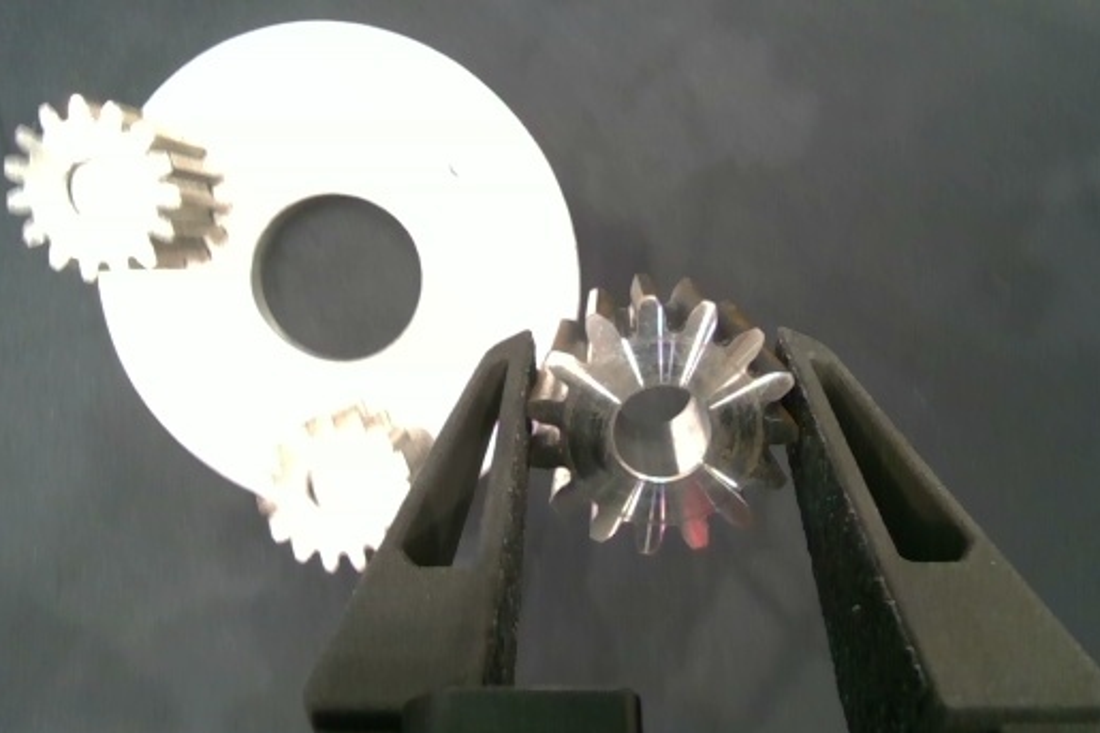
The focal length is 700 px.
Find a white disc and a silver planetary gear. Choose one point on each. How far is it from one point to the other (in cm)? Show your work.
White disc: at (330, 110), depth ≈ 18.9 cm
Silver planetary gear: at (353, 458), depth ≈ 17.9 cm
Gap in the image plane ≈ 9.5 cm
Depth gap = 18.9 - 17.9 = 1.0 cm
Total distance = √(gap in the image plane² + depth gap²) = √(9.5² + 1.0²) = 9.6 cm
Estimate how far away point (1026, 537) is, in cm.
22.5
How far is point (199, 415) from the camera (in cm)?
20.5
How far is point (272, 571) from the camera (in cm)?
22.4
